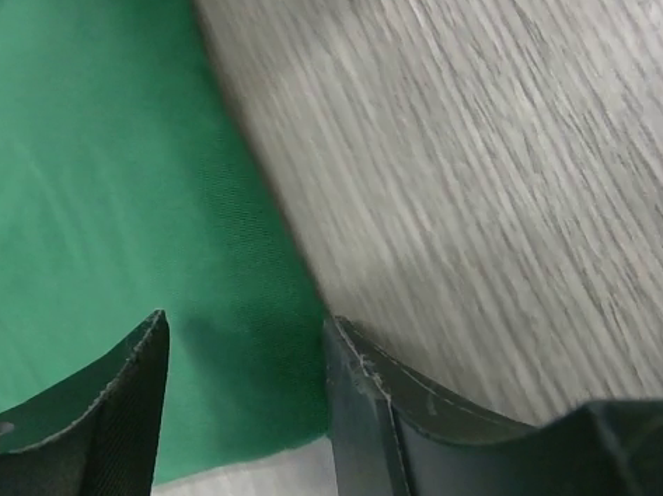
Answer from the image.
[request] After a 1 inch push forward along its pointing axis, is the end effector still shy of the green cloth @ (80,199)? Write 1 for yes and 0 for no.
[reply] 1
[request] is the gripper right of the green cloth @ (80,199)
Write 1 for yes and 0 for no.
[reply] 1
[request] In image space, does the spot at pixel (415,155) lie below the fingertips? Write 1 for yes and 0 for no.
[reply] 0
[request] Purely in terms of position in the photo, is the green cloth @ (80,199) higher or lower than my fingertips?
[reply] higher
